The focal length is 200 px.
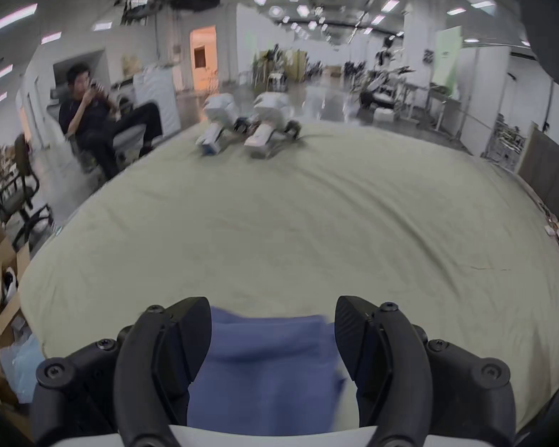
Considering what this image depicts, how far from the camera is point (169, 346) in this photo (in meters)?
0.064

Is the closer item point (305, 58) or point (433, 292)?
point (433, 292)

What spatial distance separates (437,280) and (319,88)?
6.129m

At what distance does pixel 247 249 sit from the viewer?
0.335 meters

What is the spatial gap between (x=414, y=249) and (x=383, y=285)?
11.7 centimetres

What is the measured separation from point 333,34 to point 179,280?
7183 millimetres

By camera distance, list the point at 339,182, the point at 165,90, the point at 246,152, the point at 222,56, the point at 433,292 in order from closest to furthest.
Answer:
the point at 433,292
the point at 339,182
the point at 246,152
the point at 165,90
the point at 222,56

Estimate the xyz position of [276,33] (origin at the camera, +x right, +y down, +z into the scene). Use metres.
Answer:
(-0.051, -5.927, 4.433)

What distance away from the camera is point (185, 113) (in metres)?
3.340

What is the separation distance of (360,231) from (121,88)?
2.518 metres

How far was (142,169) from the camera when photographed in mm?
556

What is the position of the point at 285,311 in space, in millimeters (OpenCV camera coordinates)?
(9, 119, 256)

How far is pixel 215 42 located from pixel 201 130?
21.394ft

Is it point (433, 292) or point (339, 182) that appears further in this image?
point (339, 182)

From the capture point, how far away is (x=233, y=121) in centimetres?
63.5

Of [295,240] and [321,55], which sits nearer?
[295,240]

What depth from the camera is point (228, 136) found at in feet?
2.369

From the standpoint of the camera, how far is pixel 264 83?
15.100 feet

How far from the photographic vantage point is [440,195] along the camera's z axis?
1.520 ft

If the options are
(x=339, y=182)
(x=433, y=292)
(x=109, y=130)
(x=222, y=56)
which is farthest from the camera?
(x=222, y=56)

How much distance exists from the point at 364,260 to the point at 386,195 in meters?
0.224

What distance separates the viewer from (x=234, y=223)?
1.247 ft

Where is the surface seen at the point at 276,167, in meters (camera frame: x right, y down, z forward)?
(-0.007, -0.152, 0.538)
